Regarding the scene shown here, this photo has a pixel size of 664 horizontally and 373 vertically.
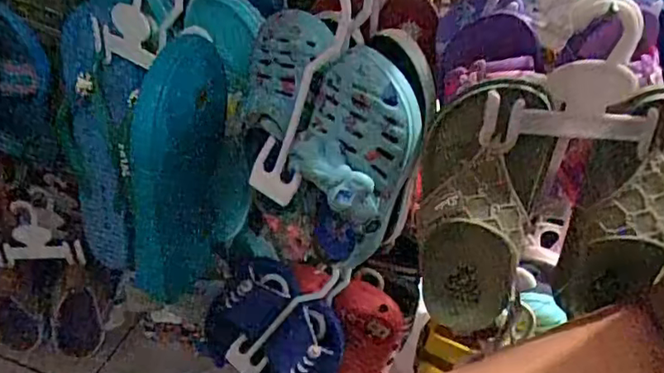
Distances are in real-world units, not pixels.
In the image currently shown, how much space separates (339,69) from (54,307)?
51.6 centimetres

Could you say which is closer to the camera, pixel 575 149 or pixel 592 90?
pixel 592 90

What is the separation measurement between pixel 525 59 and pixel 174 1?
0.300m

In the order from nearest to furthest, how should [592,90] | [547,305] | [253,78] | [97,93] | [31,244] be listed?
1. [592,90]
2. [253,78]
3. [97,93]
4. [547,305]
5. [31,244]

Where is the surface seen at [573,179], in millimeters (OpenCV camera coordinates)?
(163, -5, 390)

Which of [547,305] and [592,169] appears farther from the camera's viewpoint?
[547,305]

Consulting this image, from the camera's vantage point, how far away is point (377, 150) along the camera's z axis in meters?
0.390

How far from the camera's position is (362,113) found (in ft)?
1.255

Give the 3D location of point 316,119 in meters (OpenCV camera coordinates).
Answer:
(-0.011, -0.047, 0.403)

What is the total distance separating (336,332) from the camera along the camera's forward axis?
1.959 feet

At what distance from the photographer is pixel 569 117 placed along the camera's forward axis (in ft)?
1.106

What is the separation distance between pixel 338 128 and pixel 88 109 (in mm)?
249

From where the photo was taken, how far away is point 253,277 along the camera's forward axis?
2.010 feet

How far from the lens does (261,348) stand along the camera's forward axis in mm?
606

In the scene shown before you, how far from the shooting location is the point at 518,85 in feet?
1.096

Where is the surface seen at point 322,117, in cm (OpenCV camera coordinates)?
(-0.6, -4.8, 40.1)

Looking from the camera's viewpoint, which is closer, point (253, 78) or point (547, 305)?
point (253, 78)

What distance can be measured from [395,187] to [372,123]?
0.050 meters

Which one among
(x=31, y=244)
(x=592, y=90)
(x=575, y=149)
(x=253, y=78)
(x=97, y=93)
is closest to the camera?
(x=592, y=90)

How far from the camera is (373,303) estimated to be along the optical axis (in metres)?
0.619

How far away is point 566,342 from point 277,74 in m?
0.261

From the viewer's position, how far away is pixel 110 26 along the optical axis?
0.471 metres

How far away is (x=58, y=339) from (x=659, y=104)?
2.237ft
